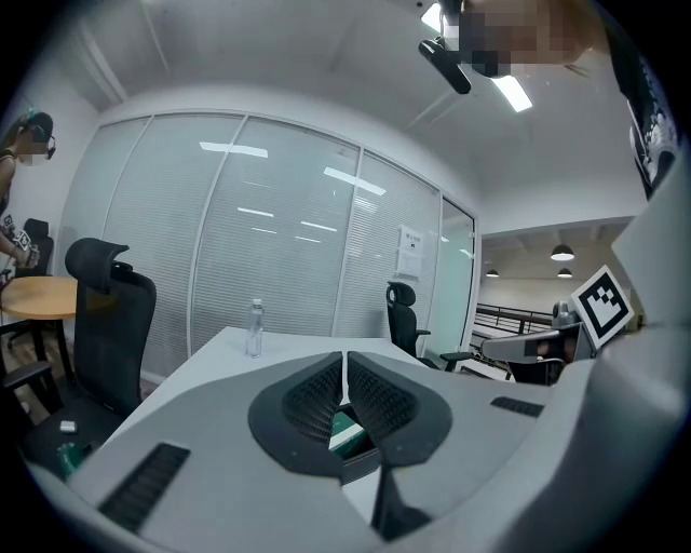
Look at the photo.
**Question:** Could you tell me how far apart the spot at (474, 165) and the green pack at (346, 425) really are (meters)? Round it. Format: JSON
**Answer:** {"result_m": 3.61}

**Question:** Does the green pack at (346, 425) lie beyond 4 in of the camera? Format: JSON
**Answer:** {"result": true}

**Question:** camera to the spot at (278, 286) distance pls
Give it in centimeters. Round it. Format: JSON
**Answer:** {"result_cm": 111}

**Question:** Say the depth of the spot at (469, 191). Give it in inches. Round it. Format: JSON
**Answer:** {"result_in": 77}

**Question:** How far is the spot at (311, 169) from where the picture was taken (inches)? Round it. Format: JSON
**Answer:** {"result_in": 46}

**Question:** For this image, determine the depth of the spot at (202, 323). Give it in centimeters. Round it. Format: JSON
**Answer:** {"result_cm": 92}

